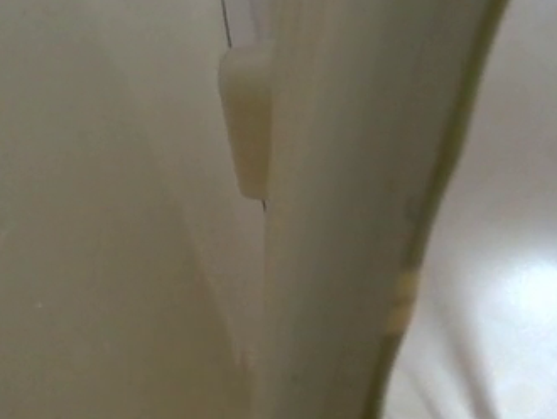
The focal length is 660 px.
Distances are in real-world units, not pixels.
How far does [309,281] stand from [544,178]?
0.343 metres

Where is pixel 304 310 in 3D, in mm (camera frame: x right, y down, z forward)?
(2, 7, 45)

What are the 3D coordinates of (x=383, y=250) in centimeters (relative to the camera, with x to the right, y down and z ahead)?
(0.7, 0.3, 4.4)

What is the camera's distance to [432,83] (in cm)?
4.1

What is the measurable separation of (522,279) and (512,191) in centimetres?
5.5

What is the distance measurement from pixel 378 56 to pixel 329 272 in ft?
0.047

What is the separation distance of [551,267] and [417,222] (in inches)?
14.25

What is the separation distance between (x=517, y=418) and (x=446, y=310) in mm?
91

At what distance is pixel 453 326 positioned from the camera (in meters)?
0.400

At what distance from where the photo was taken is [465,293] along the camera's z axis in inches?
15.38

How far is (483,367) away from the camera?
0.406m

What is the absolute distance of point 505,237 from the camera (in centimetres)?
37.2

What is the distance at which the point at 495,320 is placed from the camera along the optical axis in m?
0.393

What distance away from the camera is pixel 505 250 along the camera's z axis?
37.5cm

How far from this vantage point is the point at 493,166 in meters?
0.360

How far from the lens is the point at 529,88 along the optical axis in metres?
0.342

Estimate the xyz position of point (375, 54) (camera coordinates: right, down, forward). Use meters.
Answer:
(0.006, -0.009, 0.041)
